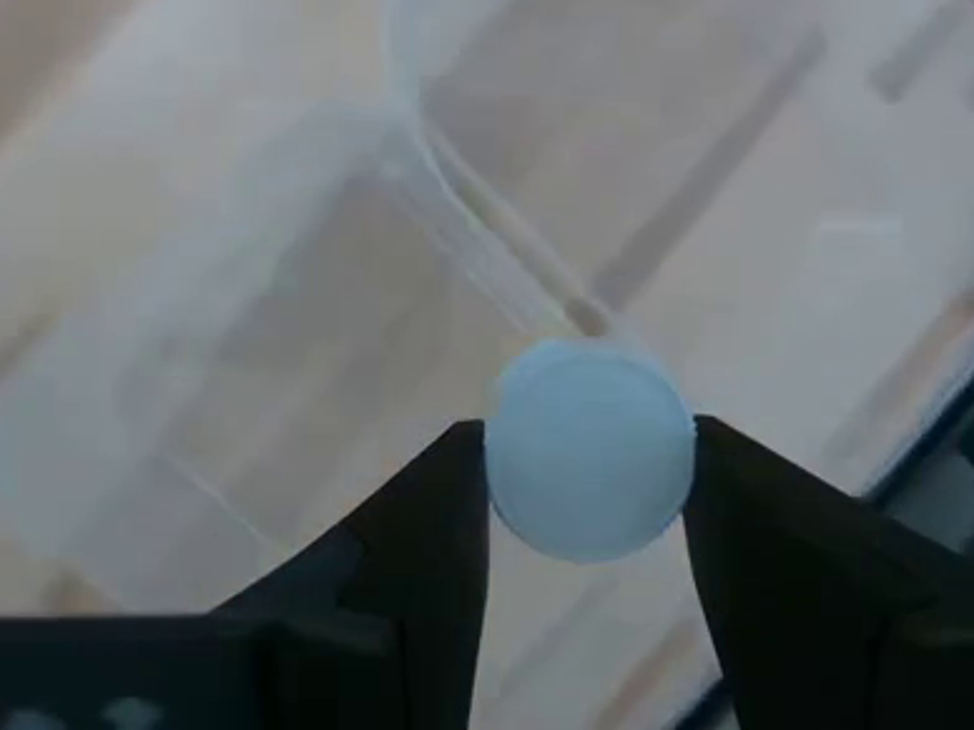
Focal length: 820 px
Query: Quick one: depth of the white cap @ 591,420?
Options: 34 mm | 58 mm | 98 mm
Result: 98 mm
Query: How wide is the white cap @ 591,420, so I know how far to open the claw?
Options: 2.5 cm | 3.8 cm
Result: 2.5 cm
